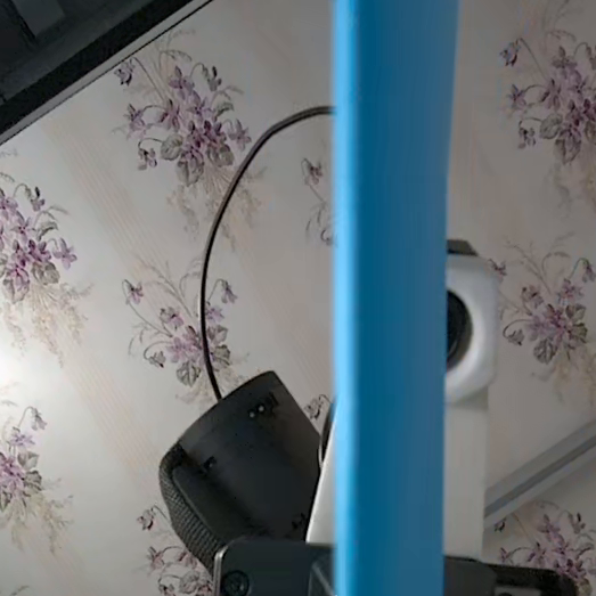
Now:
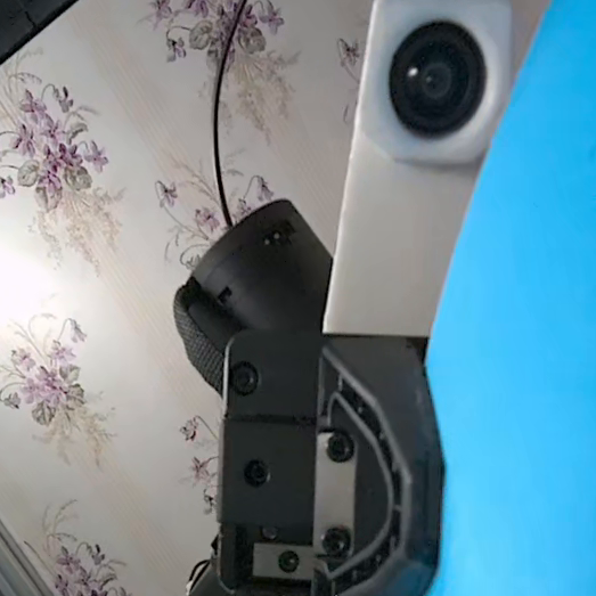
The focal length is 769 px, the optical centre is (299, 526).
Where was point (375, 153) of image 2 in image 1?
moved
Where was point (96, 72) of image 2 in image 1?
[68, 174]
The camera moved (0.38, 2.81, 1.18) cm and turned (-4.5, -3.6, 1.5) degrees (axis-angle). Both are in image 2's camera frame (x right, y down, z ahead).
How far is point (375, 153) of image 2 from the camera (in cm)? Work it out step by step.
Match in image 1: it moved, so can't triangulate
Estimated depth ≈ 18.6 cm
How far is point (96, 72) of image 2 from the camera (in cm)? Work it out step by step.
Match in image 1: (68, 174)
Lens distortion: small, but non-square pixels can throw off triangulation
Estimated depth ≈ 74.0 cm
